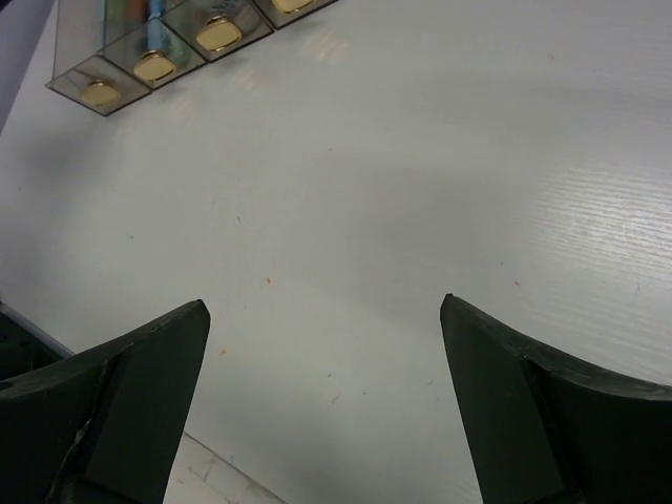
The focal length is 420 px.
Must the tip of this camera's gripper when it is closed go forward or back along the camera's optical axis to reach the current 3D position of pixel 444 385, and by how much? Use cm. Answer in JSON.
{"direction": "forward", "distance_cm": 11.1}

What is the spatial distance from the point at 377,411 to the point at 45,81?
1.983 ft

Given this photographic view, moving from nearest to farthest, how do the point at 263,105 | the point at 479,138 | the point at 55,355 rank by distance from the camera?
the point at 479,138
the point at 263,105
the point at 55,355

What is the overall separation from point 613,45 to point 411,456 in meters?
0.29

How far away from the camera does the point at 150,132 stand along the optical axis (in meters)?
0.43

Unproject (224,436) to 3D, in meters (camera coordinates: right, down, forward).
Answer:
(-0.088, 0.141, 0.320)

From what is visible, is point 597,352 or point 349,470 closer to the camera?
point 597,352

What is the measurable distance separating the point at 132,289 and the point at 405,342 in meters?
0.27

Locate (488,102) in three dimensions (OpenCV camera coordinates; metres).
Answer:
(0.104, -0.106, 0.286)

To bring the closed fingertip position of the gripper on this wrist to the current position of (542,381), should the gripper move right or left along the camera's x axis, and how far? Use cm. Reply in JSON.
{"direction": "right", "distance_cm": 4.4}

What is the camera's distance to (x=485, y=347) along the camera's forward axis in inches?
4.15

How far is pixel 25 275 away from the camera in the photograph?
1.570 feet

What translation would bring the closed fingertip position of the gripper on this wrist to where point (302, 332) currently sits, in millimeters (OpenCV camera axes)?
(-21, 38, 161)

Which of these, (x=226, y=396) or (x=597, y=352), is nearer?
(x=597, y=352)

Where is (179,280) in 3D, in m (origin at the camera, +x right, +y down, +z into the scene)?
(-0.144, 0.023, 0.374)

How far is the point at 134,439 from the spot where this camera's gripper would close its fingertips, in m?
0.07

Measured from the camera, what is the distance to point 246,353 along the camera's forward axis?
12.91 inches

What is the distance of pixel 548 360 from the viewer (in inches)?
3.43

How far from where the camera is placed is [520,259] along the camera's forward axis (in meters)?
0.26

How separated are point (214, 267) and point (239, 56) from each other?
20.9 centimetres

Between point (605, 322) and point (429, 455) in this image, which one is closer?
point (605, 322)

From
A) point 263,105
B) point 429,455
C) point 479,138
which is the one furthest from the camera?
point 263,105

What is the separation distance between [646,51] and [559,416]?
10.99 inches

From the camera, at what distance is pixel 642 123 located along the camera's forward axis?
0.24 m

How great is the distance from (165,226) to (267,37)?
0.670 feet

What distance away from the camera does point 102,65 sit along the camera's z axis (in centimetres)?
39.9

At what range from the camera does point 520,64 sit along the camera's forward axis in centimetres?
28.2
